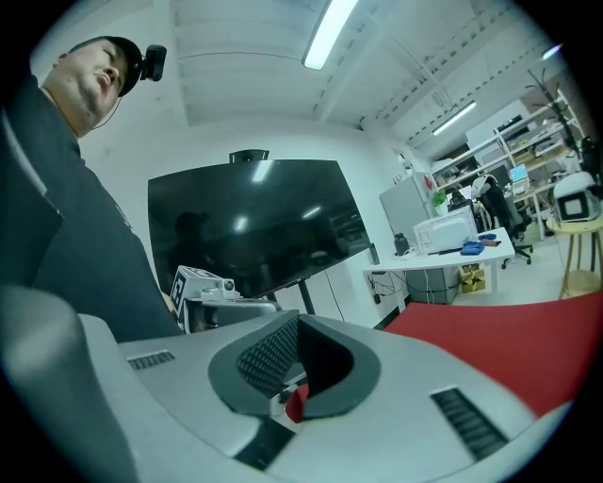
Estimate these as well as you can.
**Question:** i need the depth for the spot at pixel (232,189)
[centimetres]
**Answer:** 64.8 cm

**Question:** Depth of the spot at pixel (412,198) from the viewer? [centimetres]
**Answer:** 126.7 cm

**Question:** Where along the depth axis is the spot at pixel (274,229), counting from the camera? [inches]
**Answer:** 27.4 in

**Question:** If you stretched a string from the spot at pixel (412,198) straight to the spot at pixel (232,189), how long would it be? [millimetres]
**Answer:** 1690 mm

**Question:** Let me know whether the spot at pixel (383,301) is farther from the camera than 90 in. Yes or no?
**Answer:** no

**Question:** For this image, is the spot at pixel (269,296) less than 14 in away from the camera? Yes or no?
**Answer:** no

